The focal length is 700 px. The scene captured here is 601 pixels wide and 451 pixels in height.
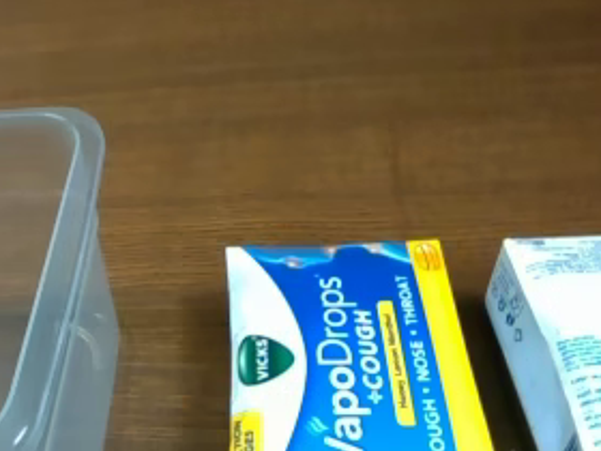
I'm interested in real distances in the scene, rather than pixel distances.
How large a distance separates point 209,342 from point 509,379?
111 mm

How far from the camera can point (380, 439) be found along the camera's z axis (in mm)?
216

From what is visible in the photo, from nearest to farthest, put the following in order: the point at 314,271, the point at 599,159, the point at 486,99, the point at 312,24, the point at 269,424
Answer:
the point at 269,424 → the point at 314,271 → the point at 599,159 → the point at 486,99 → the point at 312,24

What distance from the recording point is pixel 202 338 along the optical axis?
0.910 feet

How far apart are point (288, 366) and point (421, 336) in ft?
0.152

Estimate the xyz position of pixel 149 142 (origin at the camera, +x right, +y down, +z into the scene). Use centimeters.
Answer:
(-8.1, -4.4, 36.6)

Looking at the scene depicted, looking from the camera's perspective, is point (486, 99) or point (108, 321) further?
point (486, 99)

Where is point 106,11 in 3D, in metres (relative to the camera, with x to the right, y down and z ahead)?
(-0.136, -0.150, 0.471)

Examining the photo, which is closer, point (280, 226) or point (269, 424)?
point (269, 424)

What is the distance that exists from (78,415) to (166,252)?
0.365ft

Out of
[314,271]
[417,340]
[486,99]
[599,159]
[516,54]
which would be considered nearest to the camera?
[417,340]

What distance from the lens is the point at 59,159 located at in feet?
0.729

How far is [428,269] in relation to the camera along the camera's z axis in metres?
0.265

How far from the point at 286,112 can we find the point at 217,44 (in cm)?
8.7

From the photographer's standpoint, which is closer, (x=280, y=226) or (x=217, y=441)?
(x=217, y=441)

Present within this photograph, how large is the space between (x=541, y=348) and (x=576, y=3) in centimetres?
29.5

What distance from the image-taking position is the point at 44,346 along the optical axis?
0.545ft

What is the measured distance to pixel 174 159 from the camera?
0.355m

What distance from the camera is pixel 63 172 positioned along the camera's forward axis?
0.225 metres

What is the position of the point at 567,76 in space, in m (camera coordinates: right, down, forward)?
(0.139, -0.080, 0.401)

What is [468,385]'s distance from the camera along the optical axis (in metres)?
0.231

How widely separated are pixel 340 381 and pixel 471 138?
179 millimetres

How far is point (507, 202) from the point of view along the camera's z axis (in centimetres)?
33.2
